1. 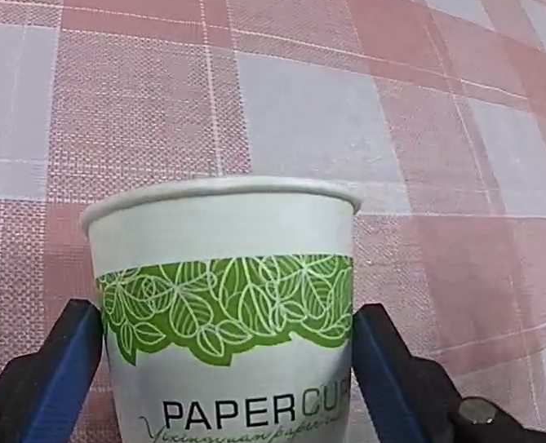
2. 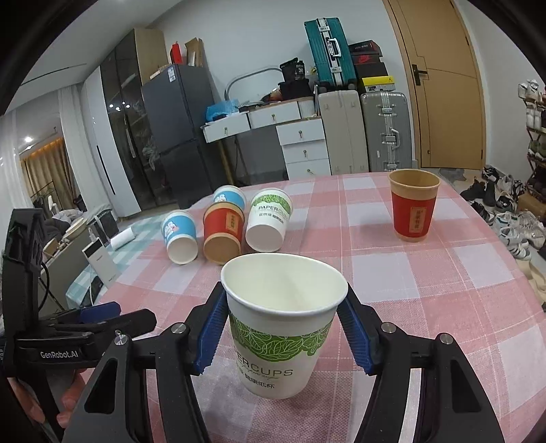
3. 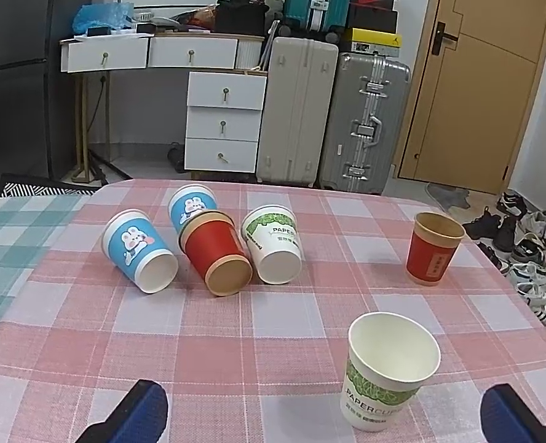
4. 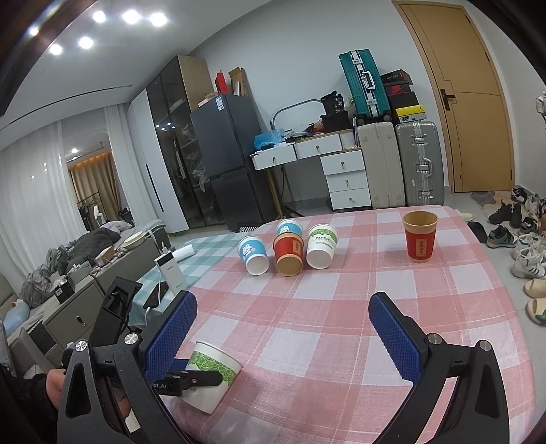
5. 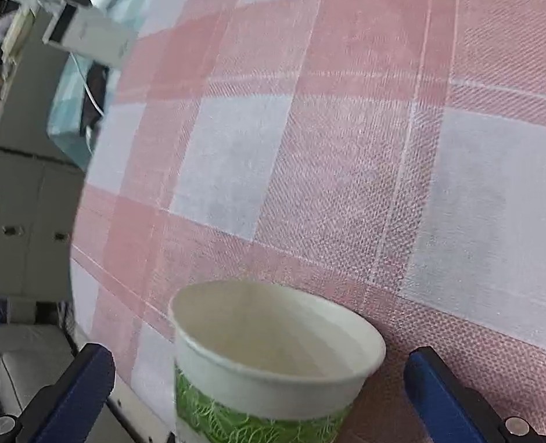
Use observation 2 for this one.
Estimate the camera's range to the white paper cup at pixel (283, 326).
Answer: The depth is 3 inches.
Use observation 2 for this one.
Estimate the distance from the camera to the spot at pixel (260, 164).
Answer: About 83 inches.
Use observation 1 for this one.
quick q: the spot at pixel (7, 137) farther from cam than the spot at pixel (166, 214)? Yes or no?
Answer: Yes
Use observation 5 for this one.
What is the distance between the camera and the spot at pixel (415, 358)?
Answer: Maybe 4 inches.
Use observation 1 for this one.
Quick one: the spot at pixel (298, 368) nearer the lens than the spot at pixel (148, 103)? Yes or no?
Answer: Yes
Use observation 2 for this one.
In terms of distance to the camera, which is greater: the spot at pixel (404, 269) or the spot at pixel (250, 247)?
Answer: The spot at pixel (250, 247) is the more distant one.
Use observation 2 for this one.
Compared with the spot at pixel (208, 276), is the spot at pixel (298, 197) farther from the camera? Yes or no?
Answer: Yes
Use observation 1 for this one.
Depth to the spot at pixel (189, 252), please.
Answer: It's 4 inches away.
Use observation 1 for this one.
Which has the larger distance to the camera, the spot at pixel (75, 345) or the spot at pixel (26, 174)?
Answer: The spot at pixel (26, 174), by depth.
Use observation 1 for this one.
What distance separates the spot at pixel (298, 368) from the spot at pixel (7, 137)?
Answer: About 5 inches apart.
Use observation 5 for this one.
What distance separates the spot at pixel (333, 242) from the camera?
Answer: Around 6 inches.
